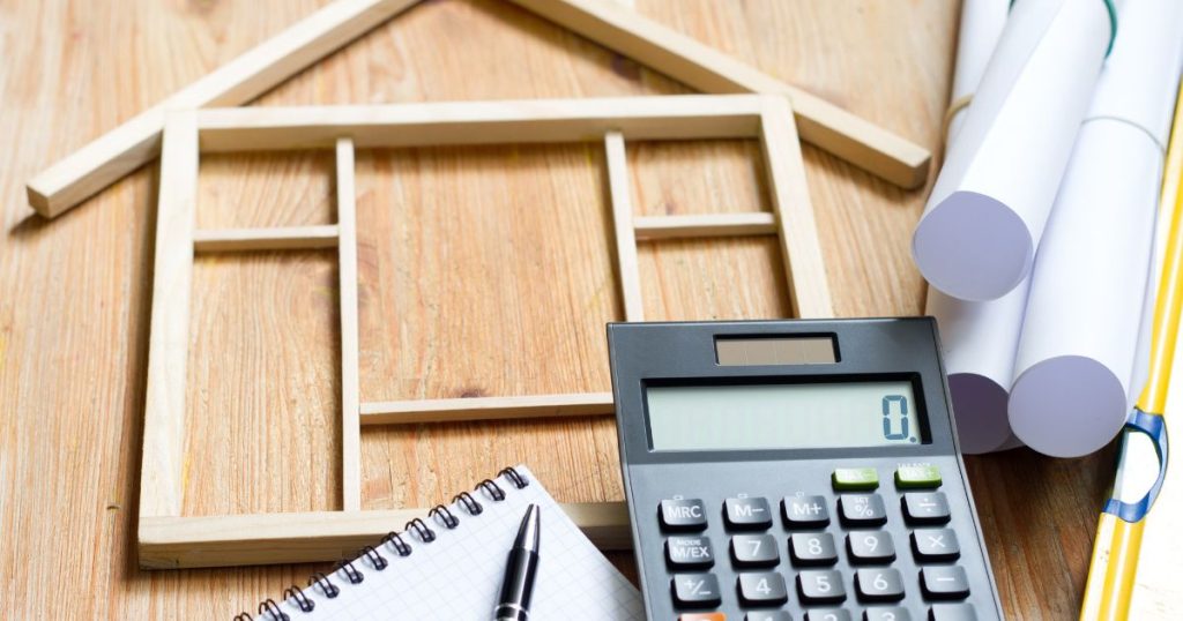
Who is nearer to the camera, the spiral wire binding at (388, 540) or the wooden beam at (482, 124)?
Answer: The spiral wire binding.
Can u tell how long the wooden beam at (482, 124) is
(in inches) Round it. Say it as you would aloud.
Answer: Nine inches.
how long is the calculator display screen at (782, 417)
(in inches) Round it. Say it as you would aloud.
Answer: Four inches.
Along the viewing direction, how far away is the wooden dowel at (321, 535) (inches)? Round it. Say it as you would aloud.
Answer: Twenty-seven inches.
